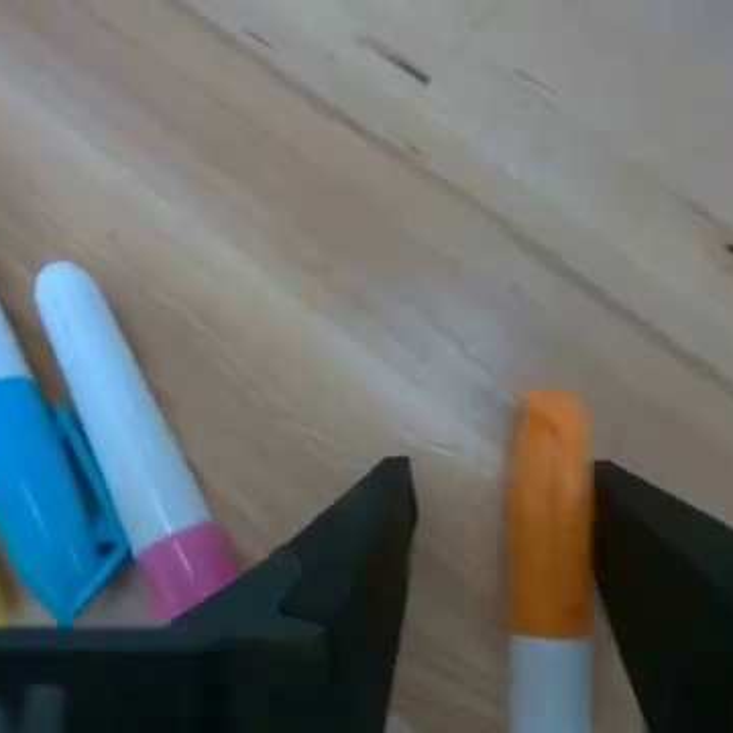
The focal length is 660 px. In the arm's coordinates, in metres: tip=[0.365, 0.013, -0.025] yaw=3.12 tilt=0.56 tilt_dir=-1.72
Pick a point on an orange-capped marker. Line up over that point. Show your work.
Orange-capped marker: pixel (548, 534)
Where the gripper would land: (499, 482)
Gap right in the picture ≈ 0.005 m
Gap up in the picture ≈ -0.008 m
Picture right, in the arm's axes = (cos(yaw), sin(yaw)) = (cos(3.12), sin(3.12)) = (-1.000, 0.022)
Picture up, in the arm's axes = (-sin(yaw), cos(yaw)) = (-0.022, -1.000)
Move = gap right · picture right + gap up · picture up = 0.005 · (-1.000, 0.022) + (-0.008) · (-0.022, -1.000) = (-0.005, 0.008) m
Goal = tip + move = (0.365, 0.013) + (-0.005, 0.008) = (0.360, 0.021) m
Distance to move = √((-0.005)² + 0.008²) = 0.009 m
Lined up to begin with (within 0.02 m)? 0.009 < 0.02, so yes
